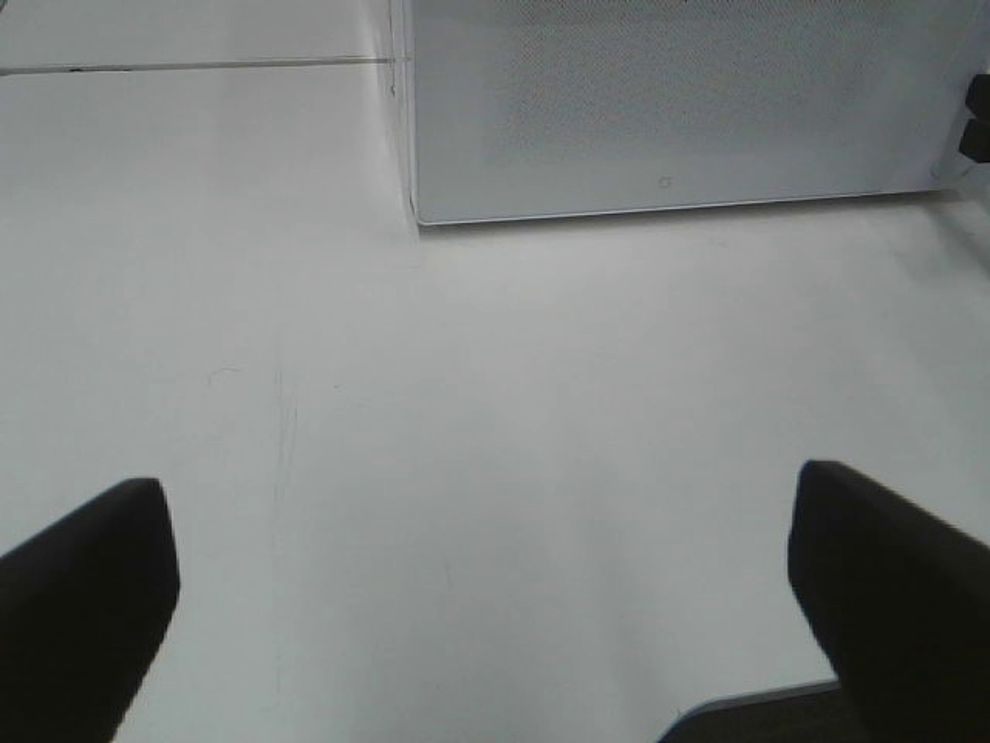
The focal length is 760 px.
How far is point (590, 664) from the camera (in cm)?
34.5
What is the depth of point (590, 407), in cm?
44.1
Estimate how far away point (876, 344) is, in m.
0.482
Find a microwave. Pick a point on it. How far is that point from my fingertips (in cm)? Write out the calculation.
Where the fingertips would meet: at (491, 538), depth ≈ 12.1 cm
Microwave: at (545, 107), depth ≈ 46.1 cm
Forward = object depth - fingertip depth = 46.1 - 12.1 = 34.0 cm
Right of the fingertips ≈ 3.2 cm
Down from the fingertips ≈ -17.0 cm
Distance = √(forward² + right² + down²) = √(34.0² + 3.2² + (-17.0)²) = 38.1 cm
